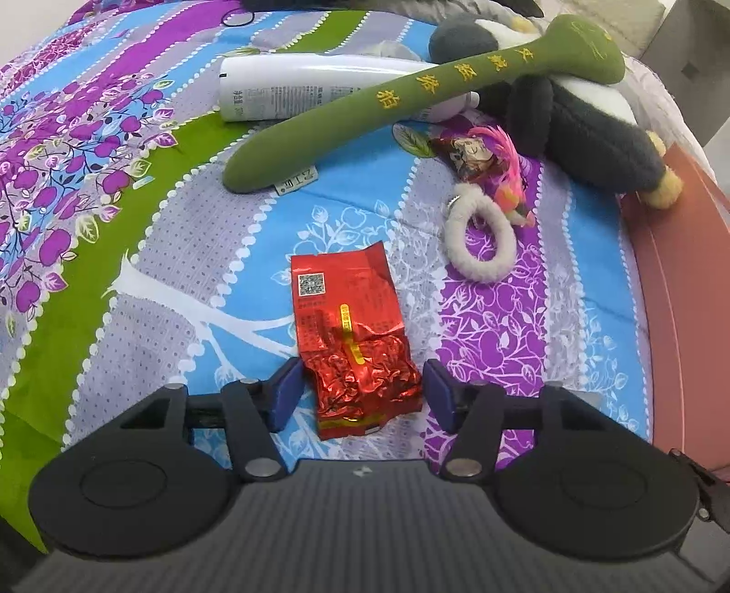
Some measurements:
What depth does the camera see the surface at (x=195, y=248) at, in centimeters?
17.6 centimeters
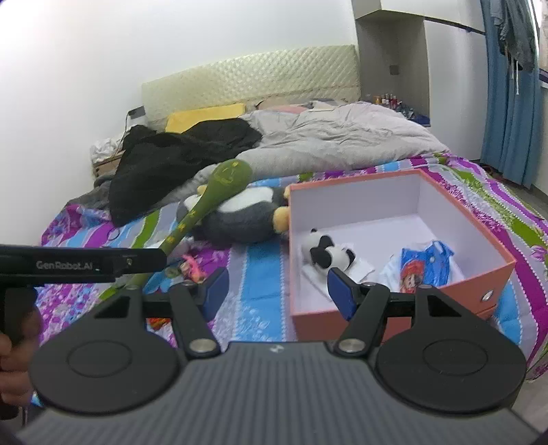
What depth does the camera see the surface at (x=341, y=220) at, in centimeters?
58.3 centimeters
